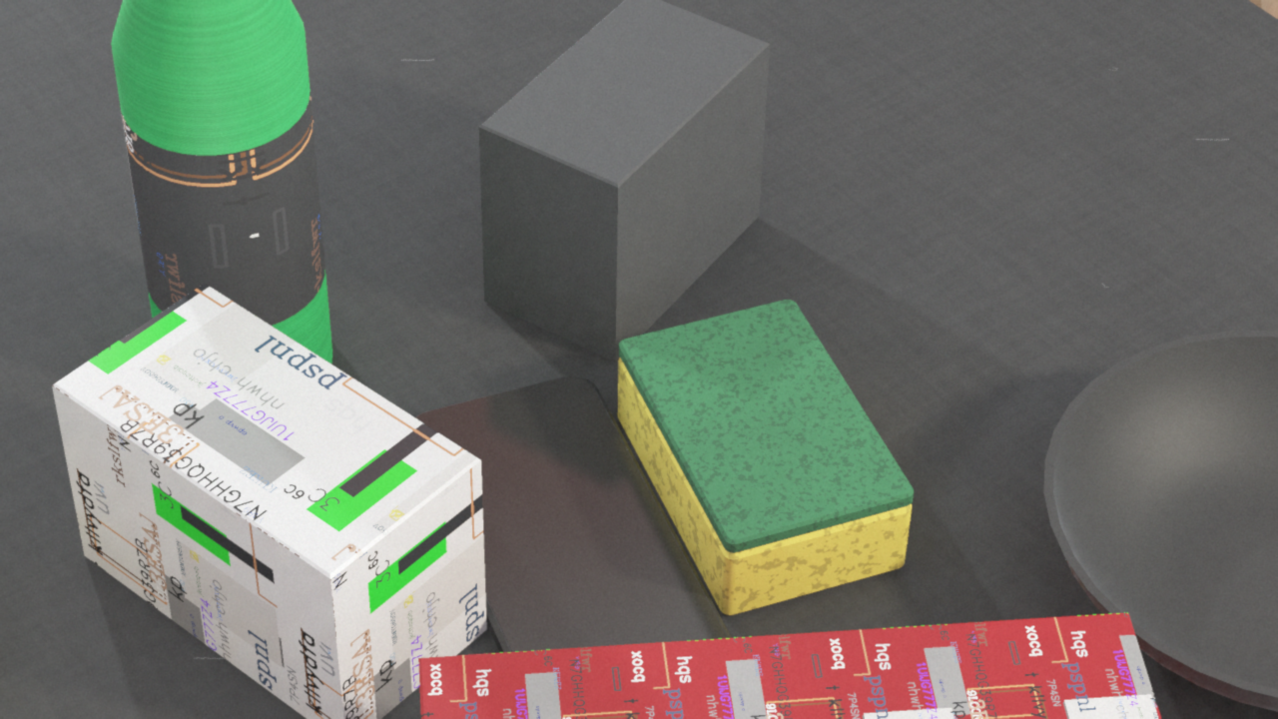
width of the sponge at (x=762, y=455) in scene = 71 mm
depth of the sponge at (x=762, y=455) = 825 mm
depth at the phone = 839 mm
